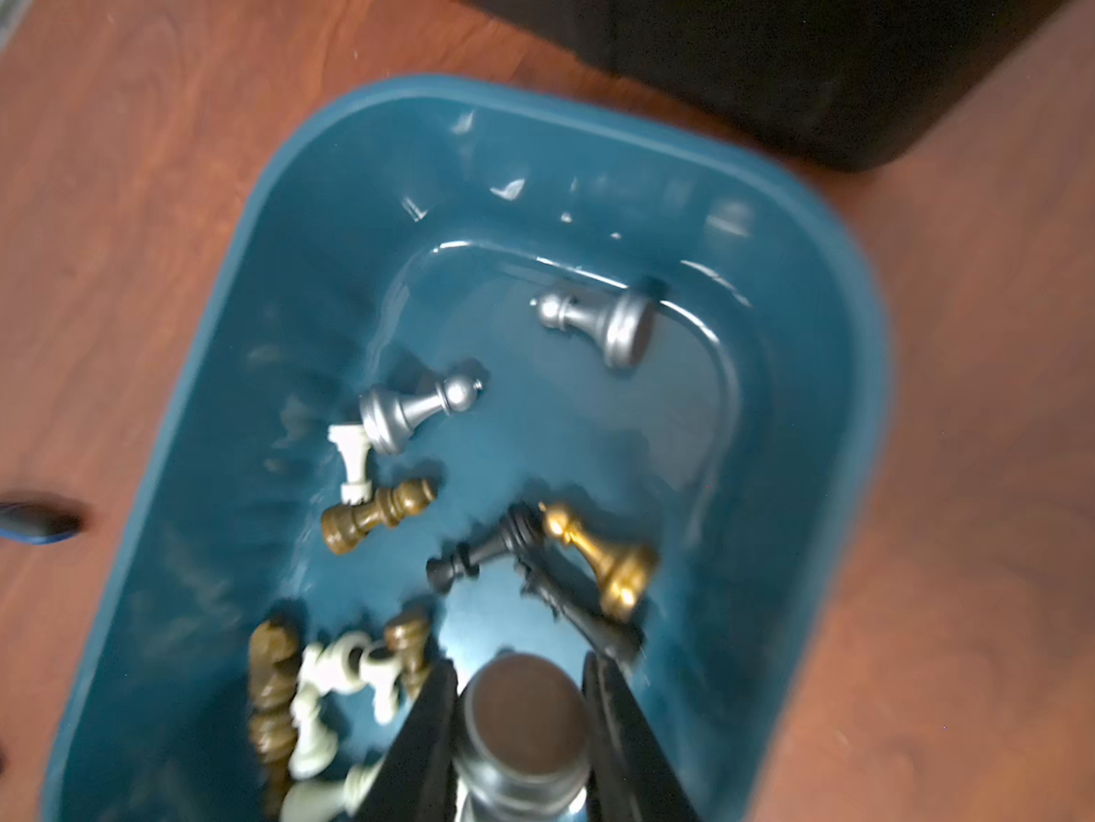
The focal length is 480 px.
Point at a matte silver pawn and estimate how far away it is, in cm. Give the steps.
Pixel: (392, 414)
Edge pixels: (362, 423), (469, 408)
Span in pixels = sqrt((469 - 362)^2 + (423 - 408)^2) = 108 px
True span: about 3.8 cm
Distance from the camera = focal length * true span / span in pixels = 480 * 3.8 / 108 = 16.9 cm
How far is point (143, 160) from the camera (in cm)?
21.8
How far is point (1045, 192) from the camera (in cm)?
15.2
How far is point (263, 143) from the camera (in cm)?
20.6
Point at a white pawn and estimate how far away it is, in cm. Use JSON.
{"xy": [317, 741], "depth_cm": 17.4}
